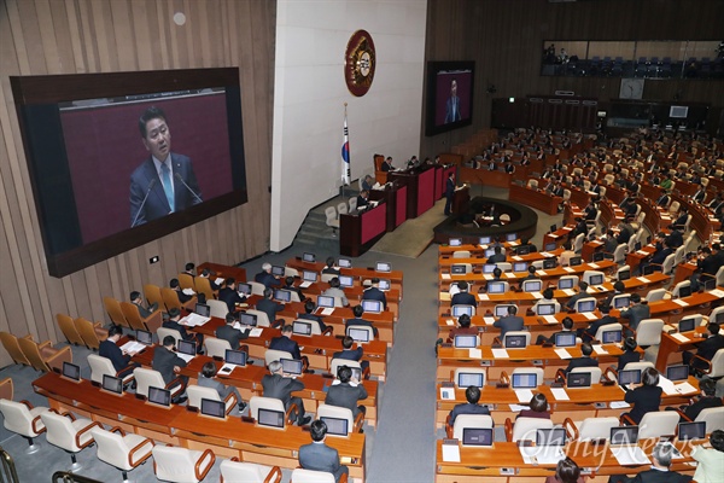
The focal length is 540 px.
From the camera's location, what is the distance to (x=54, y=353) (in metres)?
9.41

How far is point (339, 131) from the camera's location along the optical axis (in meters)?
18.8

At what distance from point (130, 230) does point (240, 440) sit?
6534 millimetres

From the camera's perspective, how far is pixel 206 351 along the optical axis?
385 inches

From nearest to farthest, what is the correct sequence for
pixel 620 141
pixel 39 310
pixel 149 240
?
pixel 39 310 → pixel 149 240 → pixel 620 141

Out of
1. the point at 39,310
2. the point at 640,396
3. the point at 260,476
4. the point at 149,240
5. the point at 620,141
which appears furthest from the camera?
the point at 620,141

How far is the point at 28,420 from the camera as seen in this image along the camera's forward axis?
726 cm

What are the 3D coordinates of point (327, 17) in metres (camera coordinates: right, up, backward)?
(-1.07, 6.99, -16.81)

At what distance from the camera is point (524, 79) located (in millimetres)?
33125

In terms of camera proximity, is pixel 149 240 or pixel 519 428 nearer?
pixel 519 428

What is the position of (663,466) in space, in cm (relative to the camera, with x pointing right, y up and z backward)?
(350, -262, -626)

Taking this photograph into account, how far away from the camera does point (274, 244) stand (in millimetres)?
16547

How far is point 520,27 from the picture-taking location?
1275 inches

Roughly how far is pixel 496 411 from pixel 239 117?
1005cm

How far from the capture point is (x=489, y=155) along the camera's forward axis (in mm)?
25531

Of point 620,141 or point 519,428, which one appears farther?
point 620,141

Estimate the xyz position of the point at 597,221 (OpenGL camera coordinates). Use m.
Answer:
(8.03, 0.68, -18.33)

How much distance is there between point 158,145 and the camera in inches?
477

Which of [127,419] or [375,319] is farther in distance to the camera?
[375,319]

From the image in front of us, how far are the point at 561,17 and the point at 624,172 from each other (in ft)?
47.4

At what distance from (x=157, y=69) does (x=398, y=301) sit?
7.47m

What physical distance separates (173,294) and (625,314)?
924 centimetres

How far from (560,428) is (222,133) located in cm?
1075
